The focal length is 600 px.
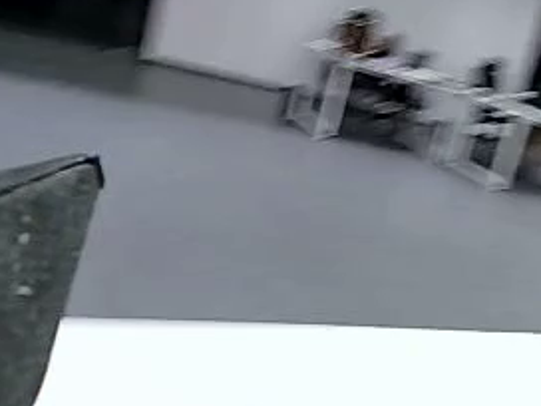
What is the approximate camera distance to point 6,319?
0.089 m

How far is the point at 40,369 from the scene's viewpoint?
9.8cm

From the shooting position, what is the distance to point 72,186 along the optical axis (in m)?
0.102

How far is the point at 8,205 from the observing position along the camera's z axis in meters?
0.088
